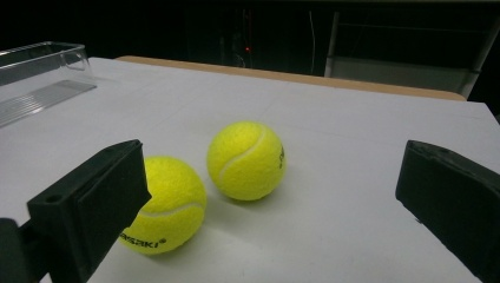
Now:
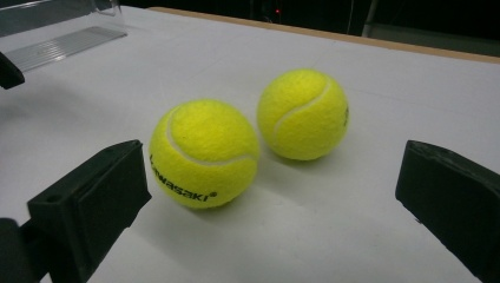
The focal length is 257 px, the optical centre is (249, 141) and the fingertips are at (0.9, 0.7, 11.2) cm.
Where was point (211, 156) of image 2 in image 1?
[157, 208]
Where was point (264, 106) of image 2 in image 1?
[211, 156]
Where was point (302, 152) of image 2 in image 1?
[246, 194]
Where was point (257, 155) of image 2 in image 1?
[204, 201]
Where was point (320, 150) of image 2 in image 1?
[261, 191]
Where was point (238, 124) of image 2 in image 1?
[183, 177]
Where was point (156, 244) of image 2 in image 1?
out of view
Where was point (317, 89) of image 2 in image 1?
[252, 139]
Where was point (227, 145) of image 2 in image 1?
[171, 197]
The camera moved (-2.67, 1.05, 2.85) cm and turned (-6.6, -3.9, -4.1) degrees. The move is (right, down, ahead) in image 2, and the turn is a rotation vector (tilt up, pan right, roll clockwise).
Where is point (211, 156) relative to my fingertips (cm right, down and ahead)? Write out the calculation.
In image 1: (157, 208)
Lens distortion: small
Without the rotation = (157, 208) rotated by (6.6, 3.9, 4.1) degrees = (175, 170)
Shift in x = 175 − 211 = -36 px
Pixels from centre = 175 − 249 = -74 px
Depth = (focal length × move right − pixels from centre × move ahead) / shift = (257 × (-2.67) − (-74) × 2.85) / (-36) = (-686.19 − (-210.9)) / (-36) = -475.29 / (-36) = 13.2 cm
Right of the camera = (x − centre x) × depth / focal length = (211 − 249) × 13.2 / 257 = -2.0 cm
Down from the camera = (y − centre y) × depth / focal length = (156 − 141) × 13.2 / 257 = 0.8 cm
From the fingertips = (right, down, depth) − fingertips = (-2.0, 0.8, 13.2) − (0.9, 0.7, 11.2) = (-2.9, 0.1, 2.0) cm
If I closed now, would that point be between the fingertips? no
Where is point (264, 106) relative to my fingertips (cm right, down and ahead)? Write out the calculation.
In image 1: (211, 156)
Lens distortion: small
Without the rotation = (211, 156) rotated by (6.6, 3.9, 4.1) degrees = (229, 124)
Shift in x = 229 − 264 = -35 px
Pixels from centre = 229 − 249 = -20 px
Depth = (focal length × move right − pixels from centre × move ahead) / shift = (257 × (-2.67) − (-20) × 2.85) / (-35) = (-686.19 − (-57)) / (-35) = -629.19 / (-35) = 18.0 cm
Right of the camera = (x − centre x) × depth / focal length = (264 − 249) × 18.0 / 257 = 1.1 cm
Down from the camera = (y − centre y) × depth / focal length = (106 − 141) × 18.0 / 257 = -2.5 cm
From the fingertips = (right, down, depth) − fingertips = (1.1, -2.5, 18.0) − (0.9, 0.7, 11.2) = (0.2, -3.2, 6.8) cm
If I closed now, would that point be between the fingertips? no
